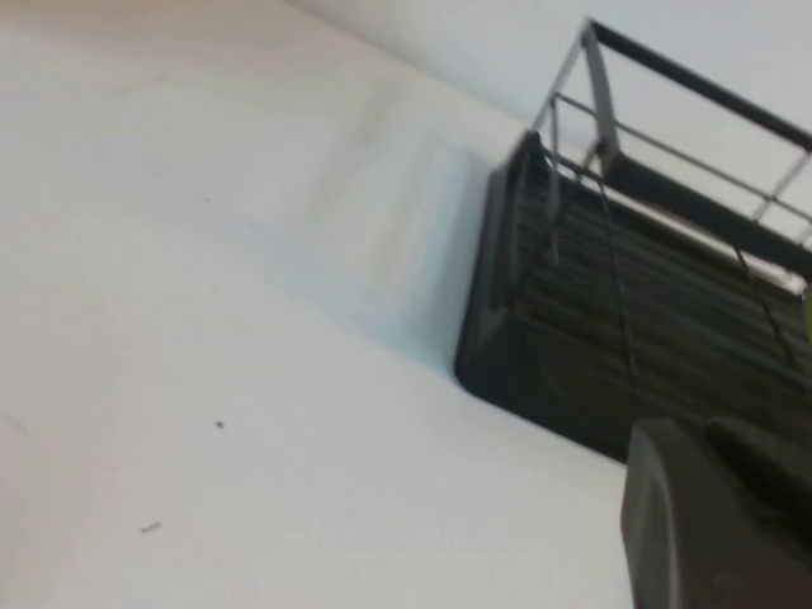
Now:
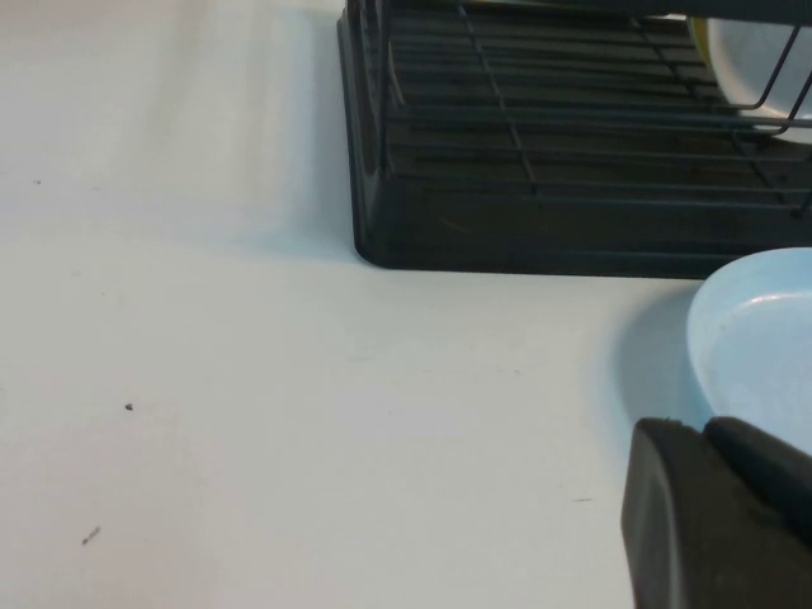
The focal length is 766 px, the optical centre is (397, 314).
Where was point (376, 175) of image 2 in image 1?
[502, 312]
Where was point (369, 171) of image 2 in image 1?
[492, 307]
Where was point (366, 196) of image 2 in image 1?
[481, 325]
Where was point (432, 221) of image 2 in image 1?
[532, 371]
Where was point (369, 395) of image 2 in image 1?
[428, 503]
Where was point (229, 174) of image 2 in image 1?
[363, 259]
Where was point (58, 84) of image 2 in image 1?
[246, 129]
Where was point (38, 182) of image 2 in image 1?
[204, 202]
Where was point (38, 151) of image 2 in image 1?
[212, 177]
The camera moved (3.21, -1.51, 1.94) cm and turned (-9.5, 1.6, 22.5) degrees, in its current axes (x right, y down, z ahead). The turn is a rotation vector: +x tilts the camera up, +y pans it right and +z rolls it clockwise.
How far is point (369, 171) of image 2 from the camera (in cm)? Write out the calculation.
In image 1: (492, 307)
Lens distortion: small
With the camera's turn undone = (492, 307) rotated by (9.5, -1.6, -22.5) degrees = (437, 150)
Parallax in x = 437 - 369 = 68 px
Pixels from centre = 437 - 397 = 40 px
Depth = (focal length * move right - pixels from centre * move ahead) / parallax = (766 * 3.21 - 40 * 1.94) / 68 = (2458.86 - 77.6) / 68 = 2381.26 / 68 = 35.0 cm
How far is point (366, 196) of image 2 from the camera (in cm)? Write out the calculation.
In image 1: (481, 325)
Lens distortion: small
With the camera's turn undone = (481, 325) rotated by (9.5, -1.6, -22.5) degrees = (434, 171)
Parallax in x = 434 - 366 = 68 px
Pixels from centre = 434 - 397 = 37 px
Depth = (focal length * move right - pixels from centre * move ahead) / parallax = (766 * 3.21 - 37 * 1.94) / 68 = (2458.86 - 71.78) / 68 = 2387.08 / 68 = 35.1 cm
